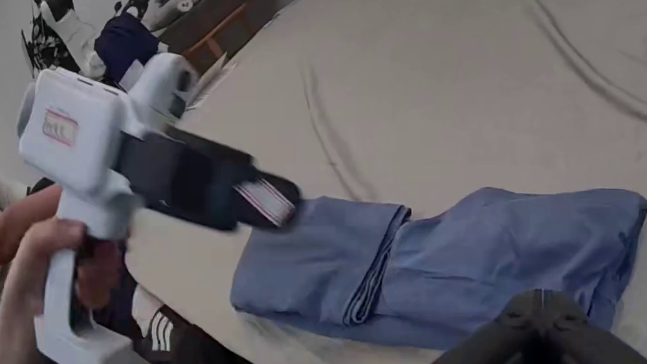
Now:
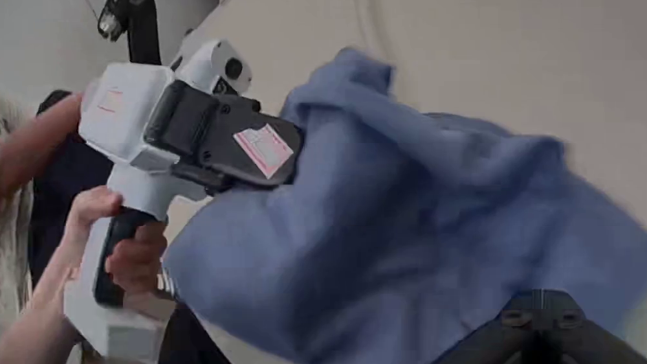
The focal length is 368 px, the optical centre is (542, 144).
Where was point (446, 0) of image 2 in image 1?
[372, 99]
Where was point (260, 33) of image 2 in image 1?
[231, 134]
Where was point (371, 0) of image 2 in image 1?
[319, 103]
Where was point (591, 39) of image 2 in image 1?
[463, 111]
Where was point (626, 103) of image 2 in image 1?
[481, 144]
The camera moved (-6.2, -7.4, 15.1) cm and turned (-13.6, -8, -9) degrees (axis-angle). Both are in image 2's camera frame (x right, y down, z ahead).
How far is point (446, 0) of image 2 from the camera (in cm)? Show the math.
Match in image 1: (372, 99)
Lens distortion: too large to triangulate
Depth by eye ≈ 37.5 cm
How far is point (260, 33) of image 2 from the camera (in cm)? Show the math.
Match in image 1: (231, 134)
Lens distortion: too large to triangulate
Depth by eye ≈ 49.7 cm
